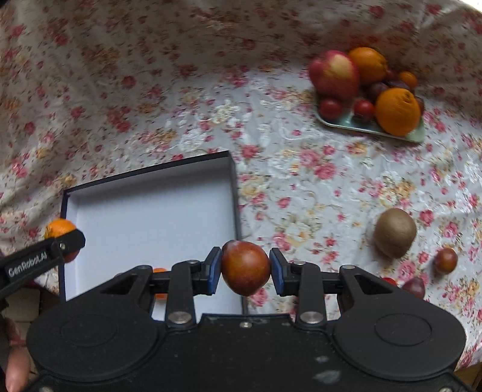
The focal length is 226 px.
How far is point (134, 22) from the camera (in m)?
0.253
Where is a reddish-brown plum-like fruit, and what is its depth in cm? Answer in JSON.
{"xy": [245, 267], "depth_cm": 11.5}
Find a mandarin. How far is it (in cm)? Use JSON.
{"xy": [58, 228], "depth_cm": 14.6}
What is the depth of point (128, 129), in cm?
37.3
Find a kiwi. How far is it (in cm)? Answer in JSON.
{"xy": [395, 233], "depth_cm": 20.1}
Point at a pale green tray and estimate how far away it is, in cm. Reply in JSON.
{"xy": [347, 122], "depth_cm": 29.0}
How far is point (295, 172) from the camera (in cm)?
28.4
